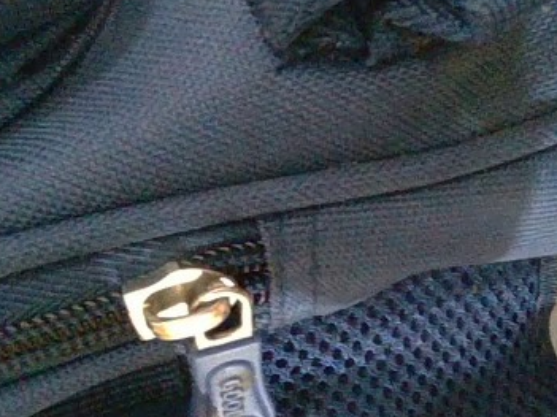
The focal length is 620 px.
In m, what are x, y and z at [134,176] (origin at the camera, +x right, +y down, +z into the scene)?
(-0.019, -0.004, 0.087)

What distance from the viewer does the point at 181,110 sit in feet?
0.277

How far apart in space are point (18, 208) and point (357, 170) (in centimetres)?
4.6

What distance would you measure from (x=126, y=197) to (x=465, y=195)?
2.01 inches

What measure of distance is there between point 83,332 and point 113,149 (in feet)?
0.104

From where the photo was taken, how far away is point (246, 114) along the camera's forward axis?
8.5 centimetres

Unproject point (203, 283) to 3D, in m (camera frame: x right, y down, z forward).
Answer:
(-0.011, 0.011, 0.095)

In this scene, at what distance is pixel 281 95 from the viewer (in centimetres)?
8.4

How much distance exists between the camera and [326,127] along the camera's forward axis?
87mm

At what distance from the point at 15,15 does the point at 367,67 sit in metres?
0.043

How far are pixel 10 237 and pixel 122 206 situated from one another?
15mm

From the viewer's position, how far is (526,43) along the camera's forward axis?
87 mm

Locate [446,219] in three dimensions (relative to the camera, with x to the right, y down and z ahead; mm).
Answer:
(27, 2, 99)

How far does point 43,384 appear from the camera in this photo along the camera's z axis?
10.4 cm

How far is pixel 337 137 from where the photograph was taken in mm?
88

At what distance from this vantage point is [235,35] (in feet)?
0.274

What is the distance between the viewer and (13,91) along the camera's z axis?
86 millimetres

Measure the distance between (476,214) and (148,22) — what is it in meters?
0.057
